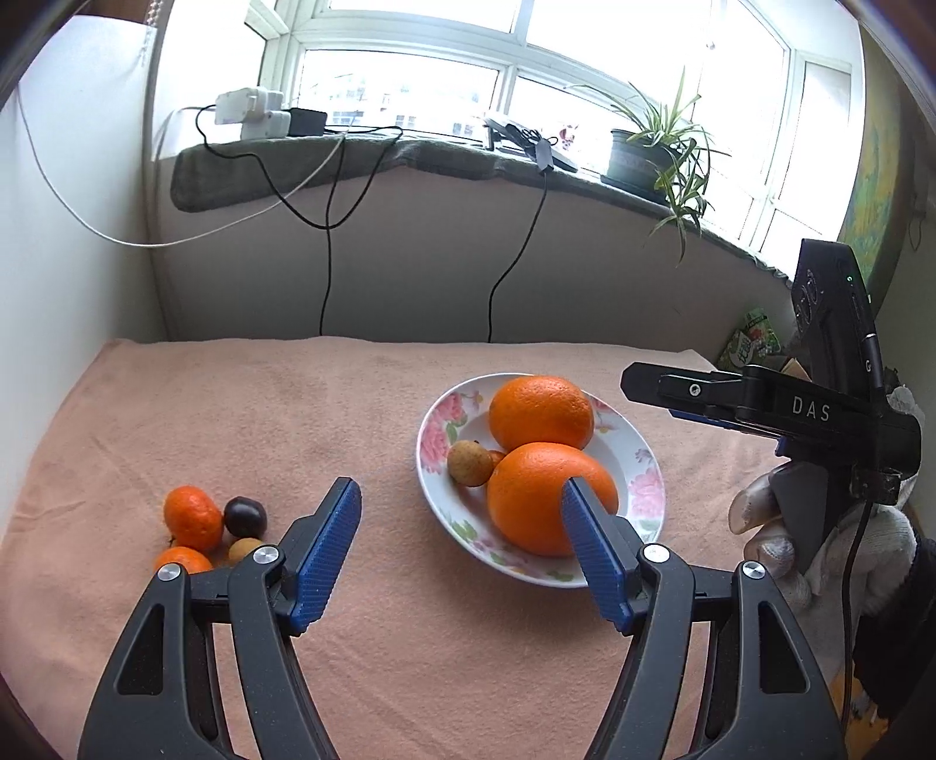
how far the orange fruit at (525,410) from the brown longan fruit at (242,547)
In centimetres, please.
18.3 cm
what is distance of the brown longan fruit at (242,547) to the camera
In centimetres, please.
15.2 cm
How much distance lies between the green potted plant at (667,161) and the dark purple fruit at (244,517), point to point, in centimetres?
64.9 cm
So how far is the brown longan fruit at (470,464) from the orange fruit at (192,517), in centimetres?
16.4 cm
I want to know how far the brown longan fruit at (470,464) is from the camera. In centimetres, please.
20.7 cm
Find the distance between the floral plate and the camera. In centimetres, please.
25.9 cm
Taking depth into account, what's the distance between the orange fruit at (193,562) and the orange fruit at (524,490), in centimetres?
17.7 cm
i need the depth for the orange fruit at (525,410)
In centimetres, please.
21.7 cm
